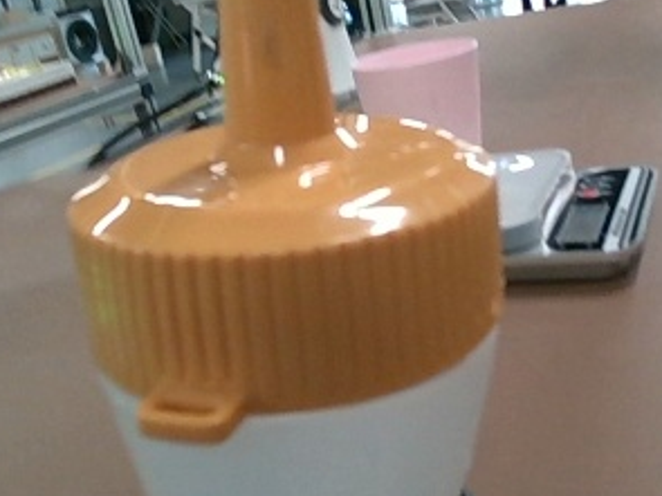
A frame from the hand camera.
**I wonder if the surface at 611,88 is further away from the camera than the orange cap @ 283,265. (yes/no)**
yes

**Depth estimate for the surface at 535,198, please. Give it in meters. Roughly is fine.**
0.48 m

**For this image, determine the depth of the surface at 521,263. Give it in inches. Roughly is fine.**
18 in

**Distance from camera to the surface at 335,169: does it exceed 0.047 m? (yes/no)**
yes

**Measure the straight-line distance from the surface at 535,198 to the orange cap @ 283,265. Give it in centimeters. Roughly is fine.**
41 cm

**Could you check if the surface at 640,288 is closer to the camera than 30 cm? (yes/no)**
no

